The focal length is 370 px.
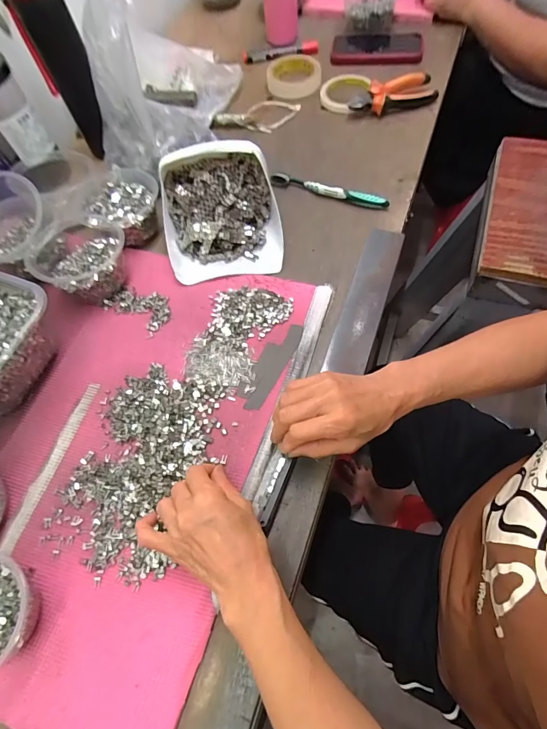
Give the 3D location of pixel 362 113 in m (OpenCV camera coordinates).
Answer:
(0.151, -0.411, 0.676)

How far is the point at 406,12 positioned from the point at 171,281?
2.496 feet

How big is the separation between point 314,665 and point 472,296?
0.554 m

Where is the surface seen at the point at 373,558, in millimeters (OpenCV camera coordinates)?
(151, 294, 522)

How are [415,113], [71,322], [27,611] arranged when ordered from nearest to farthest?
[27,611] < [71,322] < [415,113]

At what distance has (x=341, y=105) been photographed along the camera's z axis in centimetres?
69.6

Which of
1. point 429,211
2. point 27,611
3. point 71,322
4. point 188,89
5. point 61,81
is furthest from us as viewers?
point 429,211

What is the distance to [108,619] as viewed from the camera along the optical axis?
325 millimetres

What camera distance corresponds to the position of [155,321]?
49.3 centimetres

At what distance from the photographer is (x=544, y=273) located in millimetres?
523

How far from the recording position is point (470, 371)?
14.21 inches

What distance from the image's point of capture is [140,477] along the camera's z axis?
37.7cm

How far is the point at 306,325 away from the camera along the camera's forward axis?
467 millimetres

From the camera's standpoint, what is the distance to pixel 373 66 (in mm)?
753

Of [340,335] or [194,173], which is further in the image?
[194,173]

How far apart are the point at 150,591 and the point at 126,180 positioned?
55.5 centimetres

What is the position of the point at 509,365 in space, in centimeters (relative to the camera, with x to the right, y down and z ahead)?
(23.3, 0.5, 36.1)

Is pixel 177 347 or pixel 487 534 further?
pixel 177 347

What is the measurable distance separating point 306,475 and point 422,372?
16.0 centimetres

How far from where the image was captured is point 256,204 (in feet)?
1.814

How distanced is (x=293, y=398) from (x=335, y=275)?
0.778 ft

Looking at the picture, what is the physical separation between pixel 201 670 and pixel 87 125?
2.522ft

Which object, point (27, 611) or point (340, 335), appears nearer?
point (27, 611)
